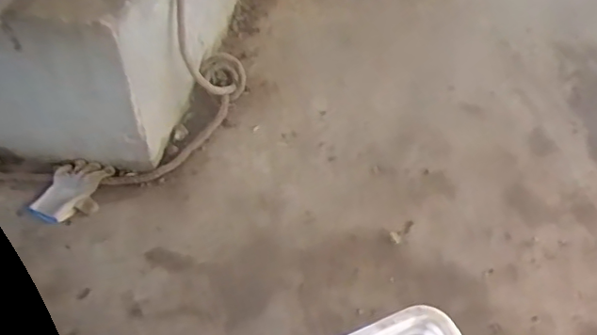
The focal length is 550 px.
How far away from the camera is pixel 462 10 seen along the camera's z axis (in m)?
1.584

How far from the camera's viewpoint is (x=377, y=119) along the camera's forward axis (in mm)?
1352

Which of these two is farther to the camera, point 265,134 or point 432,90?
point 432,90

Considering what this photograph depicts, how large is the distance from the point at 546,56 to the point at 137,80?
3.672 feet

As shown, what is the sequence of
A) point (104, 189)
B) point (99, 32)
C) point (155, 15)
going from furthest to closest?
point (104, 189) → point (155, 15) → point (99, 32)

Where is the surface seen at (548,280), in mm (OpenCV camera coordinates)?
(474, 215, 1034)

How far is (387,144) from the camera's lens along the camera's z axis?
130.2cm

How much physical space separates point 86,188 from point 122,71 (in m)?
0.306

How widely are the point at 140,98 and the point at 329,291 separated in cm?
53.1

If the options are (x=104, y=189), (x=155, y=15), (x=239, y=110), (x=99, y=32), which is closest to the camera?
(x=99, y=32)

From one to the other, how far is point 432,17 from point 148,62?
85.2 centimetres

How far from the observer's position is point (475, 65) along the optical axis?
4.843ft

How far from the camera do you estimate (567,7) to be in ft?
5.328

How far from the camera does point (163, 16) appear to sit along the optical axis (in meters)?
1.098

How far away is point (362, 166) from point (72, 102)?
0.637m

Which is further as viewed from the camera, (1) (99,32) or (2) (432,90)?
(2) (432,90)

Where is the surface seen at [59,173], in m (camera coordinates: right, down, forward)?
(-0.527, 0.014, 1.205)

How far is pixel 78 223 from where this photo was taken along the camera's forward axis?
1.128 meters

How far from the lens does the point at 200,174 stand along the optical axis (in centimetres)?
124.3

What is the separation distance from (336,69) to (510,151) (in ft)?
1.625

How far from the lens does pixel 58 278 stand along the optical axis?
3.419 feet

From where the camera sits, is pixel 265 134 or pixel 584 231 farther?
pixel 265 134

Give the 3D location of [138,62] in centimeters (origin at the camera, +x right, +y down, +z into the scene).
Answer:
(-30.9, -20.3, 105.6)
